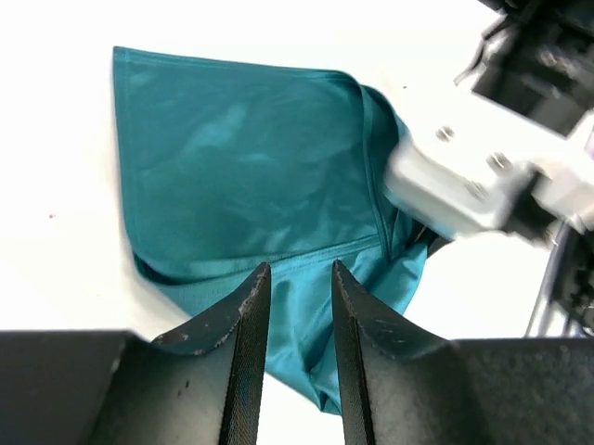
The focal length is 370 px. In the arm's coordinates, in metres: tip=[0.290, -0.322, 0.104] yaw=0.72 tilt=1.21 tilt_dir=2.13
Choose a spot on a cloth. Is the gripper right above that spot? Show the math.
Cloth: pixel (252, 164)
Spot straight below the gripper: (243, 293)
Gap right in the picture ~ 0.003 m
Gap up in the picture ~ 0.089 m
Picture right, in the arm's axes = (cos(yaw), sin(yaw)) = (cos(0.72), sin(0.72)) = (0.752, 0.659)
Picture up, in the arm's axes = (-sin(yaw), cos(yaw)) = (-0.659, 0.752)
Move = gap right * picture right + gap up * picture up = 0.003 * (0.752, 0.659) + 0.089 * (-0.659, 0.752) = (-0.056, 0.069) m
New position = tip + move = (0.290, -0.322) + (-0.056, 0.069) = (0.234, -0.253) m
Length of the move = sqrt((-0.056)**2 + 0.069**2) = 0.089 m
Lined up (within 0.02 m)? 0.089 >= 0.02, so no
